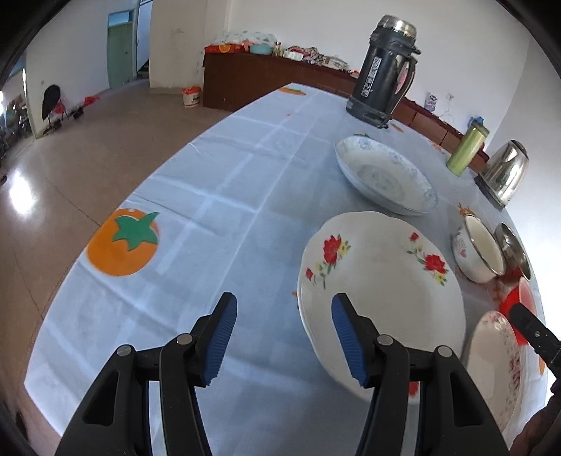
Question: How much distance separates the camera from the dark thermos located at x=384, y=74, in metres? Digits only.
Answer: 0.366

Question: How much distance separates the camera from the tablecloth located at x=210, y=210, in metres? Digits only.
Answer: 0.206

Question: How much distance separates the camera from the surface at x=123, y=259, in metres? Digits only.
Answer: 0.156

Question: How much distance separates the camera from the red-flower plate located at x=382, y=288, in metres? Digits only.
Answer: 0.188

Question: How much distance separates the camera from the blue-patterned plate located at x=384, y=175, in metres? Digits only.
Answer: 0.304

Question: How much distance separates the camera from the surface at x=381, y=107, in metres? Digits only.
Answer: 0.439

